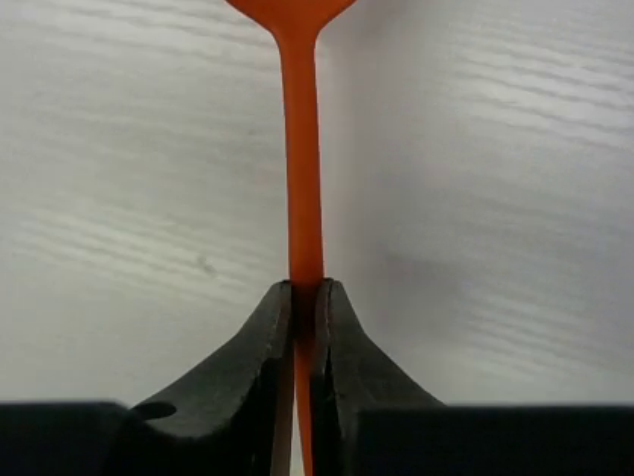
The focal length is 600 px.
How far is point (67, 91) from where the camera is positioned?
0.606 feet

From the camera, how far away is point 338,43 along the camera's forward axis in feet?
0.554

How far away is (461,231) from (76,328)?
0.432 ft

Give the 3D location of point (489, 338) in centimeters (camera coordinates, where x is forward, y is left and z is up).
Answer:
(18.4, -5.3, -3.1)

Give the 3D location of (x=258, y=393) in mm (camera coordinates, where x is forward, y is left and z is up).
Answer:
(82, 8, -21)

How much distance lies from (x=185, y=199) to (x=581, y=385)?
135mm

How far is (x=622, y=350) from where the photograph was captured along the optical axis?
17.9cm

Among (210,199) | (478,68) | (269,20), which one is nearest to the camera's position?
(269,20)

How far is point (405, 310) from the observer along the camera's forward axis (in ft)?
0.610

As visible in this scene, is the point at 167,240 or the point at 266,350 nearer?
the point at 266,350

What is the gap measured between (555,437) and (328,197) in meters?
0.150

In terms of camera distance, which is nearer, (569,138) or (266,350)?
(266,350)

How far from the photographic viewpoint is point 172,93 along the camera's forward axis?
18.0cm

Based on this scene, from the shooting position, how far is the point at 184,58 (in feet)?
0.579

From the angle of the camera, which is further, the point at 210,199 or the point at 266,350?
the point at 210,199

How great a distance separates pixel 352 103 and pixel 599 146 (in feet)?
0.232

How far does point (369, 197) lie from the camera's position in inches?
7.03

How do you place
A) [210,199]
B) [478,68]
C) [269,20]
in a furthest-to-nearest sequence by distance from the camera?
1. [210,199]
2. [478,68]
3. [269,20]

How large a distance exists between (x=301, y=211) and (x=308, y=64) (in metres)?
0.034

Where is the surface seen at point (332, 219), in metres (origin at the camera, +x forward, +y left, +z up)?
(0.182, -0.005, 0.006)

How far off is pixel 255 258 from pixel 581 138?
0.336 feet

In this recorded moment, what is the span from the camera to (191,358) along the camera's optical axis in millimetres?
202

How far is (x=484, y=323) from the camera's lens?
0.183m
